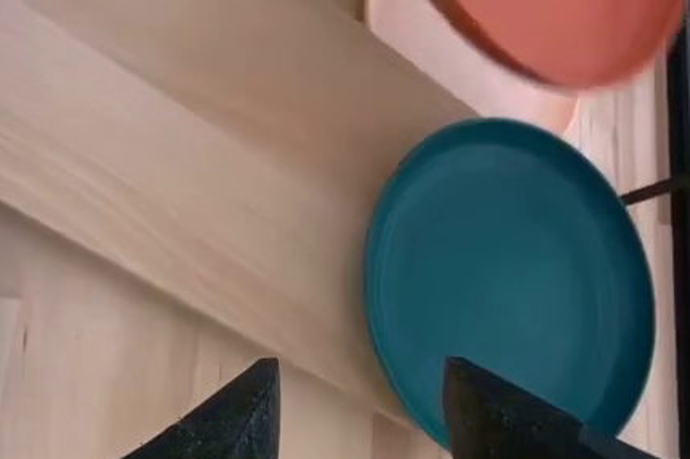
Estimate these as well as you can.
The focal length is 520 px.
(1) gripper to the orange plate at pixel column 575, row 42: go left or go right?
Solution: Right.
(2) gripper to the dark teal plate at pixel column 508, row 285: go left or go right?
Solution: Right.
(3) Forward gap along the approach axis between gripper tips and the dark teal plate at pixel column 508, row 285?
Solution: Approximately 18.4 centimeters.
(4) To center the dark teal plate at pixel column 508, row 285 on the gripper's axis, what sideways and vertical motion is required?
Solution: Right by 9.7 centimeters, down by 4.8 centimeters.
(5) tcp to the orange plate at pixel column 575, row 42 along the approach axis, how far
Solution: Approximately 18.5 centimeters.
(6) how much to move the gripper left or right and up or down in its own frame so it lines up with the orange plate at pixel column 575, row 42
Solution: Right by 11.5 centimeters, up by 8.0 centimeters.
